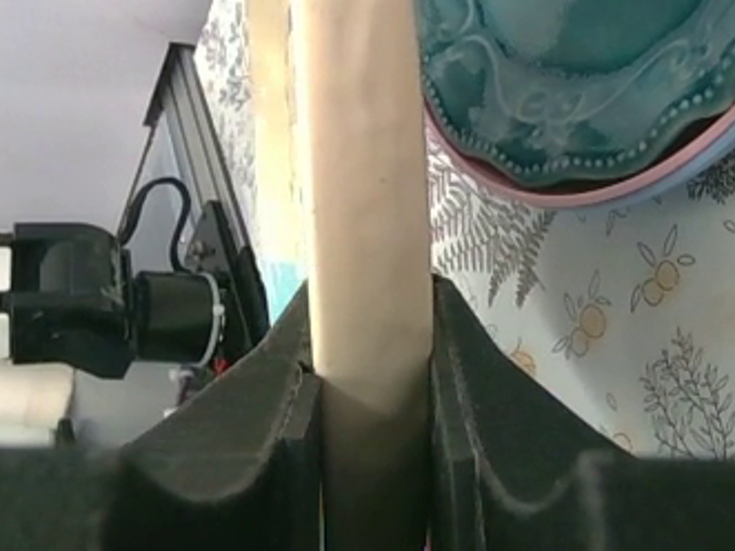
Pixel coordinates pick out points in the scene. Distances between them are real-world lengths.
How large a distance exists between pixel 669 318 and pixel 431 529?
0.193 meters

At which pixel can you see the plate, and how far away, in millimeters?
(336, 85), 99 millimeters

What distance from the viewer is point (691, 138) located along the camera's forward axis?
236 millimetres

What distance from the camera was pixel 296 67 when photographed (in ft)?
0.327

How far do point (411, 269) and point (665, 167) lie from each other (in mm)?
162

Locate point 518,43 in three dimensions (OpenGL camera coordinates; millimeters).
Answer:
(55, 85, -310)

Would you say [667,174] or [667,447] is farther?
[667,447]

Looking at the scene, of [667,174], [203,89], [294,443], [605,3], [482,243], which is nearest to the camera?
[294,443]

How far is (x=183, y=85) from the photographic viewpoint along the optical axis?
0.796 metres

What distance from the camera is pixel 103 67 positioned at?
80.0cm

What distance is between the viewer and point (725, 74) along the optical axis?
223mm

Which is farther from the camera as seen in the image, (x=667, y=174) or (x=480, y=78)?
(x=480, y=78)

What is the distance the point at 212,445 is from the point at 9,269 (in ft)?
1.607

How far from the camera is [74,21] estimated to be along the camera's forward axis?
75.8cm

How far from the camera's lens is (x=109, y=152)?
2.845 ft

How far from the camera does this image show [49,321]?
1.723 feet

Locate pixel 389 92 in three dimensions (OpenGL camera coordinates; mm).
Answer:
(3, 21, -101)

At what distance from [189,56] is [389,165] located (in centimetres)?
73.3
